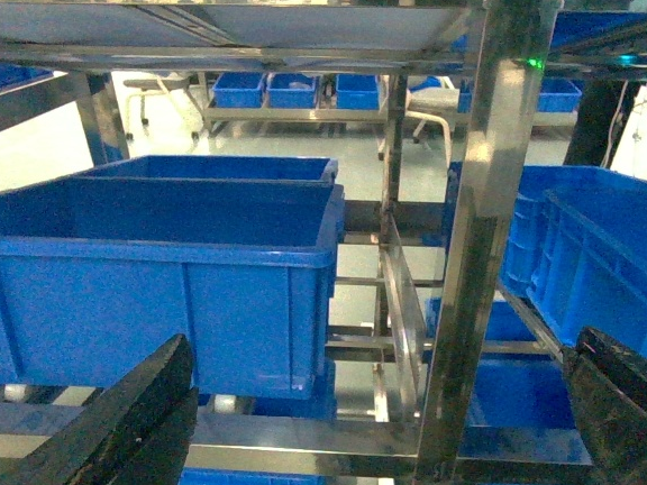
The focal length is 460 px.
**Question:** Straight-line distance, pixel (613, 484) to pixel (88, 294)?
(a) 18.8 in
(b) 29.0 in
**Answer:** (a) 18.8 in

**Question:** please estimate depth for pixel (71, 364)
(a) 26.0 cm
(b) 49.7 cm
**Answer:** (b) 49.7 cm

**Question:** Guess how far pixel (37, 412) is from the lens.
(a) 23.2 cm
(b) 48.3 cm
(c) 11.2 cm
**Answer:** (b) 48.3 cm

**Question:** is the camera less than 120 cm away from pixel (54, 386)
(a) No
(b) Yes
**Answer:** (b) Yes

